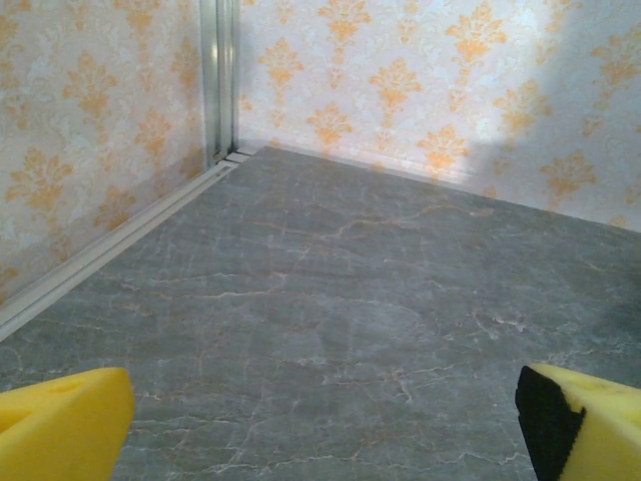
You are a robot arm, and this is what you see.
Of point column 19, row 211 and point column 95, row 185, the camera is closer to point column 19, row 211.
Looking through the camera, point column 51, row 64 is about 0.30 m away.
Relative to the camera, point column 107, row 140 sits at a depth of 0.37 m.
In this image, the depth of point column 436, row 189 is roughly 0.46 m.
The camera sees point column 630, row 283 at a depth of 0.34 m.
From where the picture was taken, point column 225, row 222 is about 0.35 m away.
